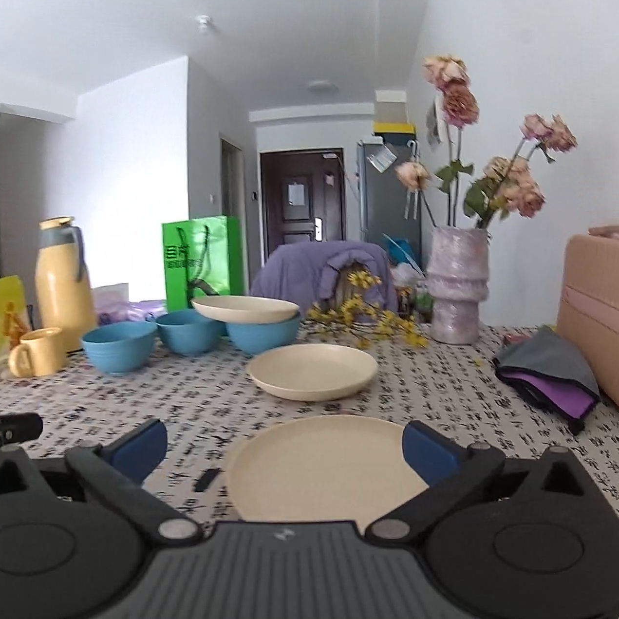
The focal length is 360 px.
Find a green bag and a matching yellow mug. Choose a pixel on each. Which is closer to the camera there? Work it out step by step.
Green bag: at (199, 263), depth ≈ 79.4 cm
Matching yellow mug: at (36, 358), depth ≈ 58.7 cm
Comparison: 58.7 < 79.4
Answer: matching yellow mug
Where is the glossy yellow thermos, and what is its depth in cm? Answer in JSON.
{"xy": [63, 285], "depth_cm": 69.9}
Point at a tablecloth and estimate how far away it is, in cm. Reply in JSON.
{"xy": [455, 414], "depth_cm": 42.6}
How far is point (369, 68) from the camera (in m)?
2.840
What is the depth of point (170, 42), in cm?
215.5
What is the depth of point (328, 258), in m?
1.413
